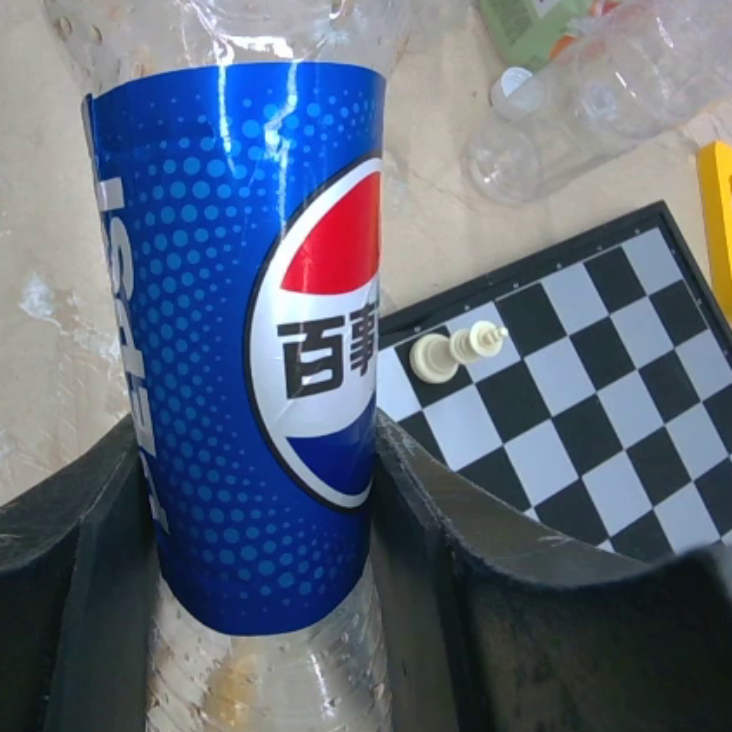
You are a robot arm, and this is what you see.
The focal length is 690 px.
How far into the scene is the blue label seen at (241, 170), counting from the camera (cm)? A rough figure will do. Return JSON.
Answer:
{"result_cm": 9}
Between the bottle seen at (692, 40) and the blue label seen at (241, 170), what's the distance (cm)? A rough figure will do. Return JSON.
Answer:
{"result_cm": 29}
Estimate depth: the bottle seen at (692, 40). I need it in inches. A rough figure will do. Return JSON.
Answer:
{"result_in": 11}
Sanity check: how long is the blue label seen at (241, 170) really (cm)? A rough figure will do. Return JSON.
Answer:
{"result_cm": 8}
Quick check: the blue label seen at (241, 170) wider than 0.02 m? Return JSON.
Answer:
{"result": true}
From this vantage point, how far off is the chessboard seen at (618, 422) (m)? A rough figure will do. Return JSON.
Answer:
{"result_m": 0.39}
